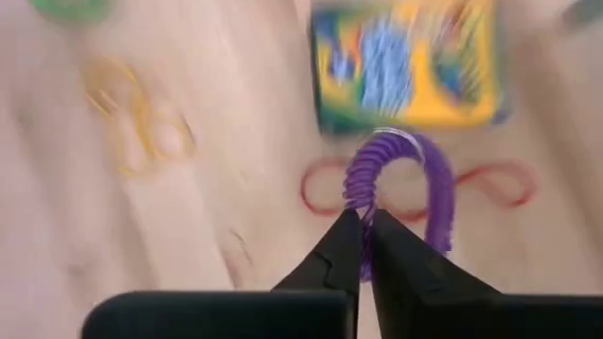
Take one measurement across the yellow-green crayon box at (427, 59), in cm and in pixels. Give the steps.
Real span ~ 10.1 cm
Endpoints: (313, 66), (496, 55)
Span in pixels = sqrt((496 - 313)**2 + (66 - 55)**2) = 183 px
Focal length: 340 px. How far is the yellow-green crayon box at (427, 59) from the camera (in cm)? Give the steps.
Depth = focal length * real span / span in pixels = 340 * 10.1 / 183 = 18.8 cm
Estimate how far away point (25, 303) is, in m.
0.21
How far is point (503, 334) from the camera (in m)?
0.04
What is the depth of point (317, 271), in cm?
6.5
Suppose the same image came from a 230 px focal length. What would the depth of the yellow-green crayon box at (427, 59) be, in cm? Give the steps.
Depth = focal length * real span / span in pixels = 230 * 10.1 / 183 = 12.7 cm
